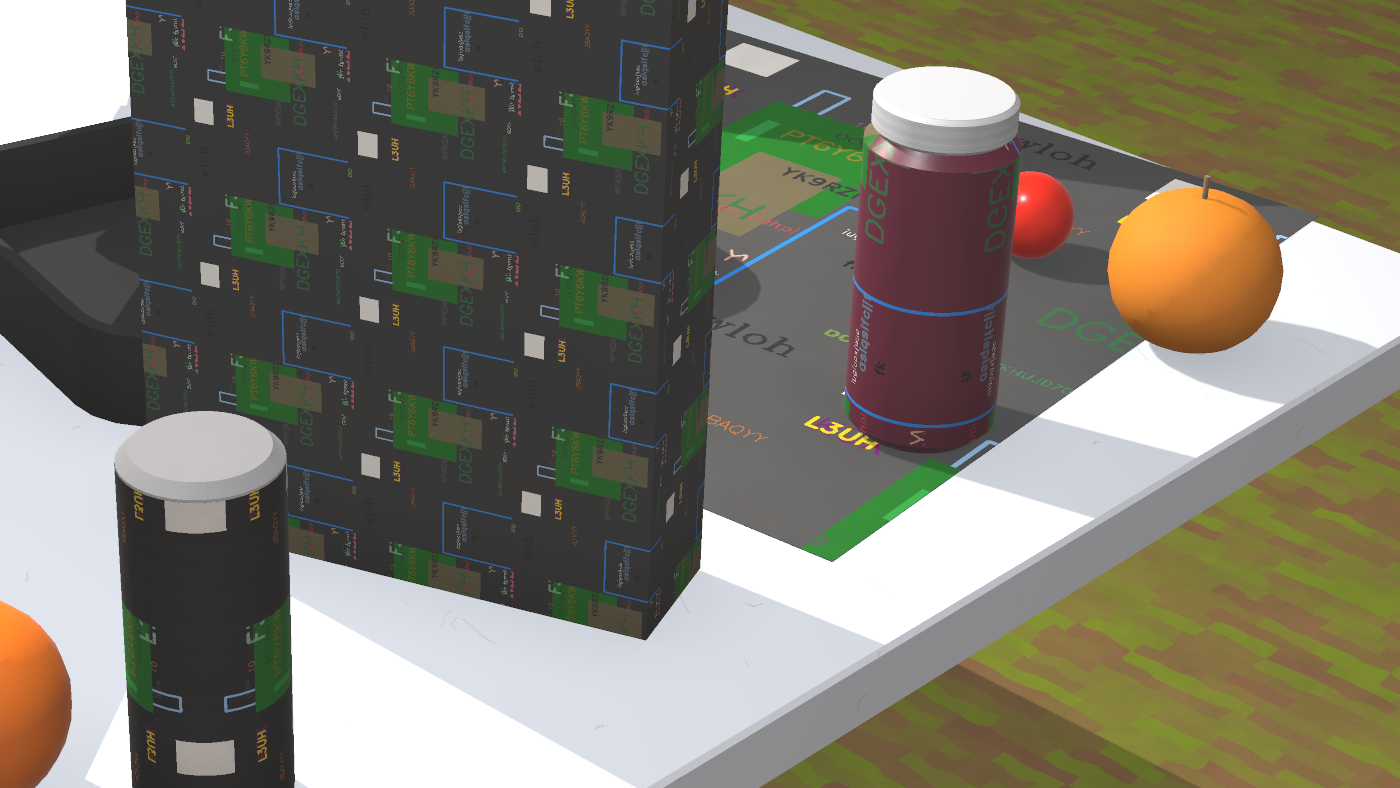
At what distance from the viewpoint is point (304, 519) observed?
3.764ft

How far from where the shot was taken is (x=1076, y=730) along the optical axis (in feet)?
7.097

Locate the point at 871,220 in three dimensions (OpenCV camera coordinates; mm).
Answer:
(67, -68, 1206)

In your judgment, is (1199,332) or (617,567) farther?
(1199,332)

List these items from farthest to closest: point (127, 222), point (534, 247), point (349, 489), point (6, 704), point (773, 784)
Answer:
point (773, 784) → point (127, 222) → point (349, 489) → point (534, 247) → point (6, 704)

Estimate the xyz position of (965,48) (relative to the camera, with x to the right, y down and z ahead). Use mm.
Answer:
(283, -369, 3281)

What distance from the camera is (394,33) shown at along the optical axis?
104.0cm

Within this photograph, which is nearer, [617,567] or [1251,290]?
[617,567]

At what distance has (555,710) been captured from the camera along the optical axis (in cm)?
107.4

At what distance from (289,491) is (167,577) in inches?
7.70

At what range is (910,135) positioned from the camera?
1179 millimetres

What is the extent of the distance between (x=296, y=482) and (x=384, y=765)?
0.143 meters

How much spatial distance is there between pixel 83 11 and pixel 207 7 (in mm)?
588

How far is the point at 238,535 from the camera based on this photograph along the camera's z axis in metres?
0.946

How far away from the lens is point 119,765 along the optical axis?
1.034 m

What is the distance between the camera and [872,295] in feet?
3.994

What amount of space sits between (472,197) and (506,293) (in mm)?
37
